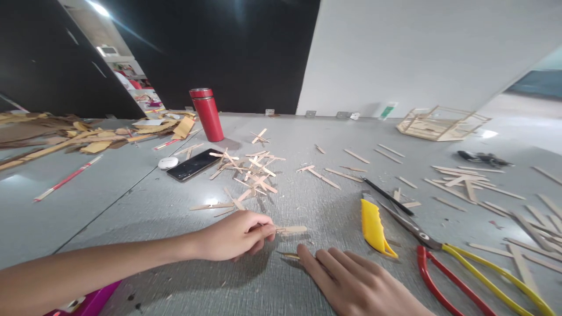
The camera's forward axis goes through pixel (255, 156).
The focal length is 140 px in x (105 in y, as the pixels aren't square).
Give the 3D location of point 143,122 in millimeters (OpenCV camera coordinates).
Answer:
(-529, -212, 673)

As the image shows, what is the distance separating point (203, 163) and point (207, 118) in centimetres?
20.2

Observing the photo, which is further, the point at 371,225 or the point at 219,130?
the point at 219,130

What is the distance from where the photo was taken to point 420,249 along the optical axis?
0.225 metres

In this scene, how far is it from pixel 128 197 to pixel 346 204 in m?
0.497

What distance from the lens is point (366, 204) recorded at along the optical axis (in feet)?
0.960

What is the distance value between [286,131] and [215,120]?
0.982 feet

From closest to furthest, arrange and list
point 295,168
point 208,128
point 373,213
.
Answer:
point 373,213, point 295,168, point 208,128

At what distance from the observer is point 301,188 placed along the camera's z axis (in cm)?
34.4

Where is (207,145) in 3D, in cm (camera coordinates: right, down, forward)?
(-17.6, -5.5, 52.6)

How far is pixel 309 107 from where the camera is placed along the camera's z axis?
0.741 metres

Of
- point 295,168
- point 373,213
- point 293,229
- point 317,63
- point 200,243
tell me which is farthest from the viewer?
point 317,63

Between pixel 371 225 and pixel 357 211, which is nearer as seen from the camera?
pixel 371 225

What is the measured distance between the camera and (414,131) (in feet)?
1.865

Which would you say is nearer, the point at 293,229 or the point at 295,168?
the point at 293,229

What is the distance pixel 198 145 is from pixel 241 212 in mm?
384

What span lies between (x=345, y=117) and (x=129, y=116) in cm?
111.4

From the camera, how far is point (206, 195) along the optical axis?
1.085 ft

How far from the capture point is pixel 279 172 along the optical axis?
15.49 inches

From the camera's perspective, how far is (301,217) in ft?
0.921

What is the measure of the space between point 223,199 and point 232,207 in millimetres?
34

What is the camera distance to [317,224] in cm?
26.9

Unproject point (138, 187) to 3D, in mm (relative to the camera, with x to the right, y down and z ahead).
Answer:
(-297, 104, 360)
